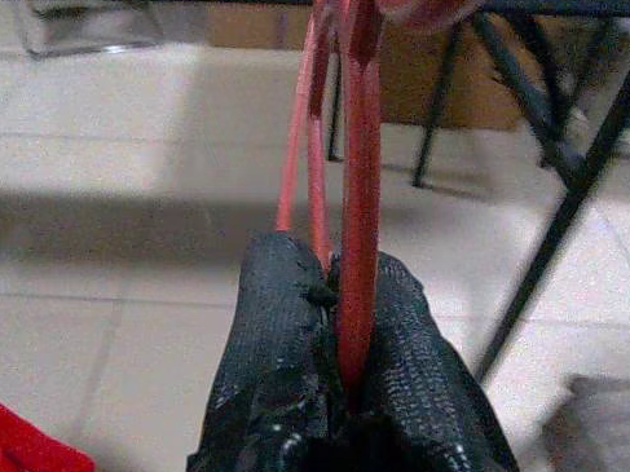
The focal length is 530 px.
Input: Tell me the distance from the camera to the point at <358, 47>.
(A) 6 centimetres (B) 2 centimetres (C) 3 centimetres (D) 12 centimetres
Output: A
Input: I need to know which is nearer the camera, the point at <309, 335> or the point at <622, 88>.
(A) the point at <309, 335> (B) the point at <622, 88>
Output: A
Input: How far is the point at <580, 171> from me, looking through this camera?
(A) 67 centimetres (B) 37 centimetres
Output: A
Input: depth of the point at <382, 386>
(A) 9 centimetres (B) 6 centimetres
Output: B
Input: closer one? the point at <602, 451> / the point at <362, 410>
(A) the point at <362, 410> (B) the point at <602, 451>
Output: A
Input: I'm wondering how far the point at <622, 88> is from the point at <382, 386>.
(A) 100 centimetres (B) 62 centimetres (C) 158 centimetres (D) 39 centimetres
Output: B
